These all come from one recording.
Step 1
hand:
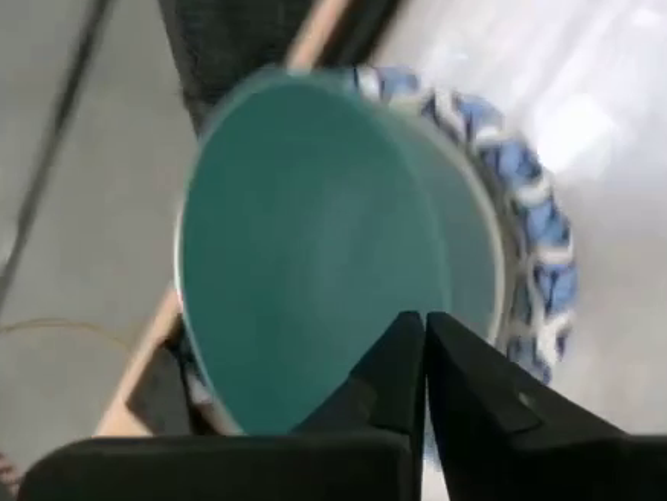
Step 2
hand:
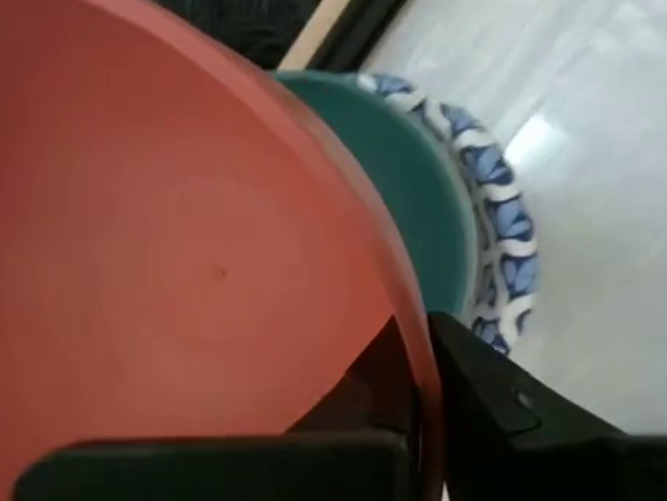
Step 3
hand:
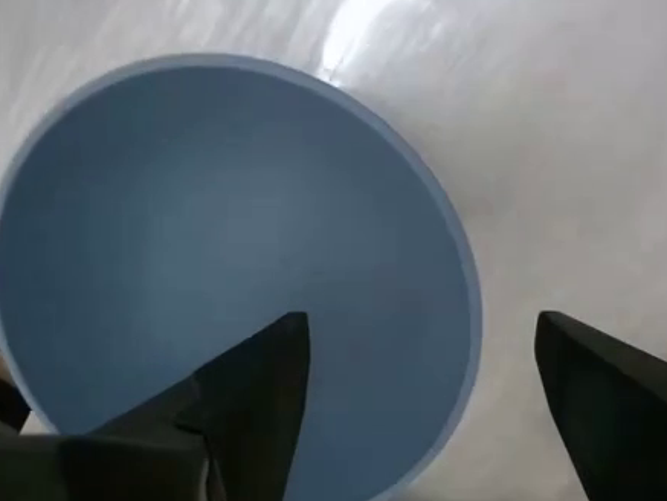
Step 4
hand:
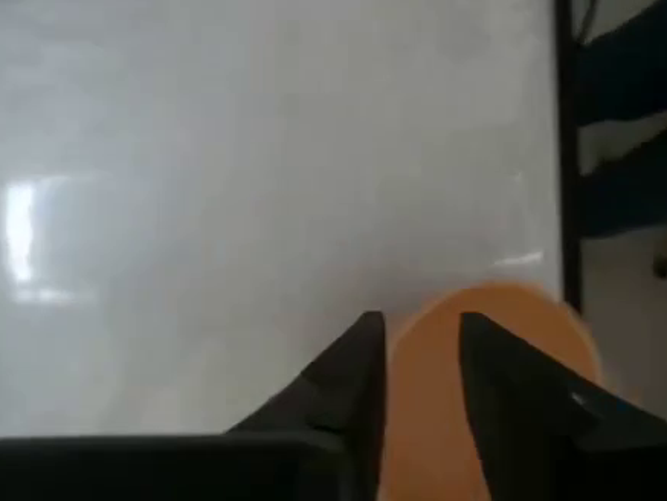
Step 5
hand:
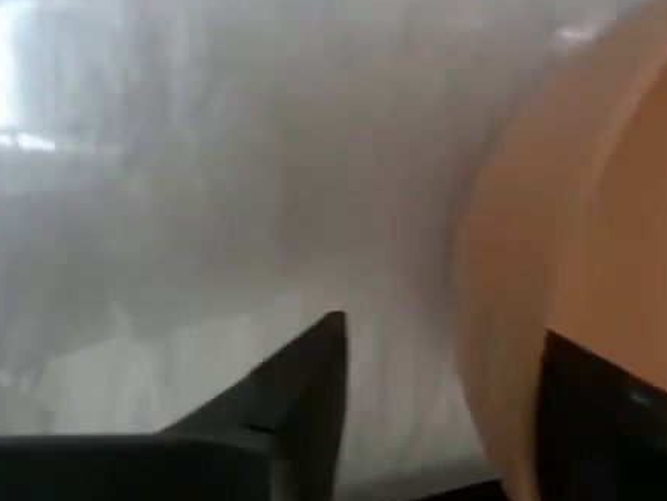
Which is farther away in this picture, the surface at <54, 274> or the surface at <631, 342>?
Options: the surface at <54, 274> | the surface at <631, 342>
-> the surface at <631, 342>
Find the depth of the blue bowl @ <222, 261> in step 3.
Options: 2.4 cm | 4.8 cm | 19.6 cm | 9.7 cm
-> 19.6 cm
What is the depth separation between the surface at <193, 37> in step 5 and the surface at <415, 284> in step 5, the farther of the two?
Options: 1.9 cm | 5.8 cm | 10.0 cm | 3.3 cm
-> 3.3 cm
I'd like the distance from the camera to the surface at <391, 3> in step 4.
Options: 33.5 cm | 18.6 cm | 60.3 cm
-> 33.5 cm
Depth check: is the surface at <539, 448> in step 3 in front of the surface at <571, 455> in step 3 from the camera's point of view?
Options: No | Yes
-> No
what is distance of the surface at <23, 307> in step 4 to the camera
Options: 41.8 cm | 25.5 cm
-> 25.5 cm
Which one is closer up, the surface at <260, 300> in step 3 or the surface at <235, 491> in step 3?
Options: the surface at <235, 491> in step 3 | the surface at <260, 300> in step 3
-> the surface at <235, 491> in step 3
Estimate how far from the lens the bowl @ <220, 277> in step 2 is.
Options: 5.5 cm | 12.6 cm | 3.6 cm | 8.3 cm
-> 12.6 cm
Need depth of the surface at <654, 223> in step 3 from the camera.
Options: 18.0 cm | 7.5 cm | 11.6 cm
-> 18.0 cm
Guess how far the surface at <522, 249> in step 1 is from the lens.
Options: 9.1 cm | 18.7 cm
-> 18.7 cm
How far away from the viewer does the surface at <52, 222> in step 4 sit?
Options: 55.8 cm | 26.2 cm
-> 26.2 cm
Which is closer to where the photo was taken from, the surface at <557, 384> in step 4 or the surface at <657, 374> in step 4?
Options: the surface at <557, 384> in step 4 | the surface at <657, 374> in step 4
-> the surface at <557, 384> in step 4
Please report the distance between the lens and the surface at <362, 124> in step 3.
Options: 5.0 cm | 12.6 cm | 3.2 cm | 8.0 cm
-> 12.6 cm
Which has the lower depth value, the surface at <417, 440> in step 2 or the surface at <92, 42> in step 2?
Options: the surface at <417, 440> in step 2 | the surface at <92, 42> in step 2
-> the surface at <417, 440> in step 2
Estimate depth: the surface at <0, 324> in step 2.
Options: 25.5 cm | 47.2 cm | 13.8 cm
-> 13.8 cm
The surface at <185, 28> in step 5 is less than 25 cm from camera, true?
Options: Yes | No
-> Yes
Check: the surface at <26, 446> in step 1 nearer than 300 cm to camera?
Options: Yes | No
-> Yes
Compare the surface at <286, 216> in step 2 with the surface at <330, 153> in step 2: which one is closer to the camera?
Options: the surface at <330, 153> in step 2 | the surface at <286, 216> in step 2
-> the surface at <330, 153> in step 2
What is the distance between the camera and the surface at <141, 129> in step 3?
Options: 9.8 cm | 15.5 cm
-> 15.5 cm
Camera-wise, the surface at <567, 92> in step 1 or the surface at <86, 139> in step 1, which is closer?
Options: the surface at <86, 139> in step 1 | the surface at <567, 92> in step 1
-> the surface at <567, 92> in step 1
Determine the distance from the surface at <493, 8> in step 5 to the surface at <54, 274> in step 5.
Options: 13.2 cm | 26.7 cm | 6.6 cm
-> 13.2 cm
